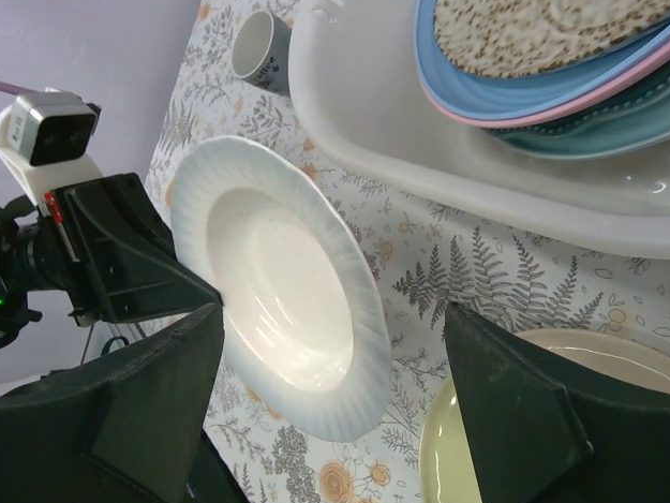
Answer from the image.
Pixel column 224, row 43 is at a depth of 63.0 cm.
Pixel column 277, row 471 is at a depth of 43.7 cm.
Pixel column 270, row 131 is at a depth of 52.1 cm.
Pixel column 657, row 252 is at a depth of 12.9 cm.
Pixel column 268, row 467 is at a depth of 44.7 cm.
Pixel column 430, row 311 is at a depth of 34.0 cm.
